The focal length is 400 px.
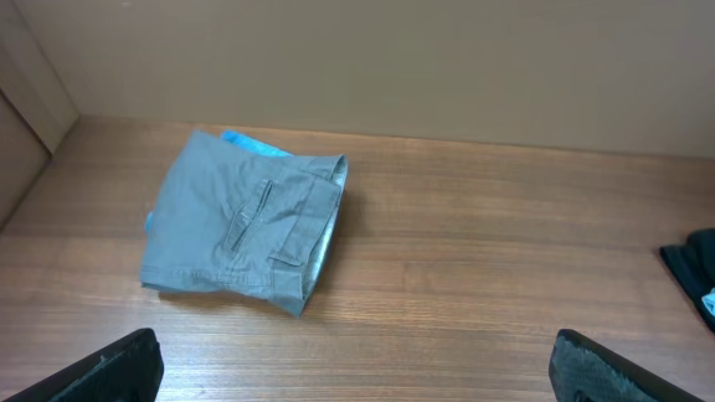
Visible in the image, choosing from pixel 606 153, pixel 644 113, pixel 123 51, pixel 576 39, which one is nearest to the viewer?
pixel 576 39

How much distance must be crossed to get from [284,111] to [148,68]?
0.241m

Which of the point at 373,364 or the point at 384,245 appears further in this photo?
the point at 384,245

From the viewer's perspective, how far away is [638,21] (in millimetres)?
586

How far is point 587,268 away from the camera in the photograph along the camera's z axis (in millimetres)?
635

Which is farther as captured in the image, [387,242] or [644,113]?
[644,113]

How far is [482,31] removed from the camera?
61.1 centimetres

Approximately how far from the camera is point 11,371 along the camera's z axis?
1.642 feet

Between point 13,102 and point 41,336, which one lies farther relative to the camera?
point 13,102

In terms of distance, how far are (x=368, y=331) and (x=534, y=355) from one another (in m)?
0.232

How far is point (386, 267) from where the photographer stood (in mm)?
618

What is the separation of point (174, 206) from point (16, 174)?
0.322 m

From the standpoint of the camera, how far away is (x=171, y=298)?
0.570m

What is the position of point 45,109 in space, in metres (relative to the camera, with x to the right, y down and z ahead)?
(-0.544, -0.159, 0.701)

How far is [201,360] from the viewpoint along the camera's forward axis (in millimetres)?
520

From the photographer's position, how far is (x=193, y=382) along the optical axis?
50.3 cm

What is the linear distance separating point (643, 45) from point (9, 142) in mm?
1003

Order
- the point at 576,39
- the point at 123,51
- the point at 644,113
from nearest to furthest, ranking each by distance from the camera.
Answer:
the point at 576,39 → the point at 123,51 → the point at 644,113

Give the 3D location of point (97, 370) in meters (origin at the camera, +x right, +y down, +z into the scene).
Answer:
(-0.047, 0.031, 0.073)

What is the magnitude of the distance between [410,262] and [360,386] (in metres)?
0.198

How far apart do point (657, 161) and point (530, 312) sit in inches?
18.37

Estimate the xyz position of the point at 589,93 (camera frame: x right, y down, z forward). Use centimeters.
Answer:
(40.2, -18.6, 69.3)

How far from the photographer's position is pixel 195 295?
1.879ft
